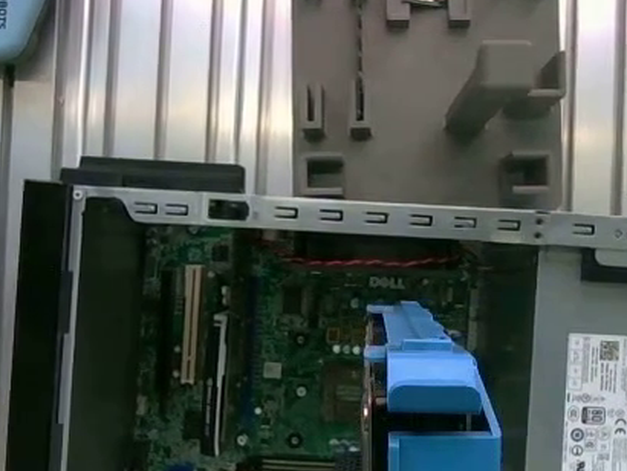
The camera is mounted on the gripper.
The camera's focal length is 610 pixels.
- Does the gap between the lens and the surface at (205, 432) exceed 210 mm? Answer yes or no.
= yes
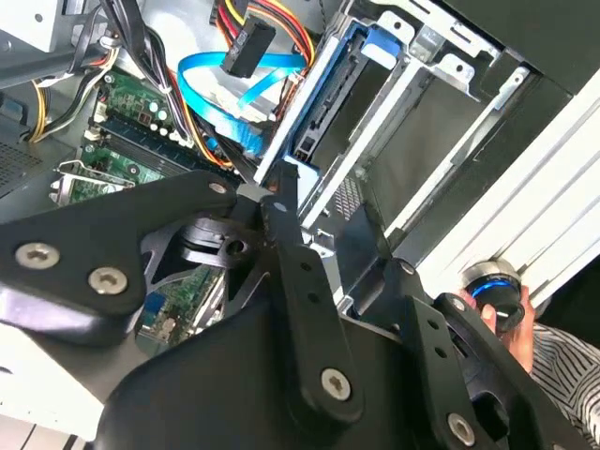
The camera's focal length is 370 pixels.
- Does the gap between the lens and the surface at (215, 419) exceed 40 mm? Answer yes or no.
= yes
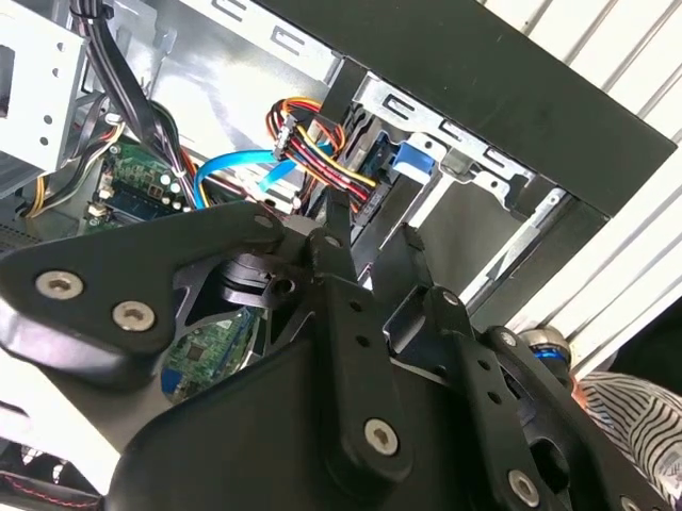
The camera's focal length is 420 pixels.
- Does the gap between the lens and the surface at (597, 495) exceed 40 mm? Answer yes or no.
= yes
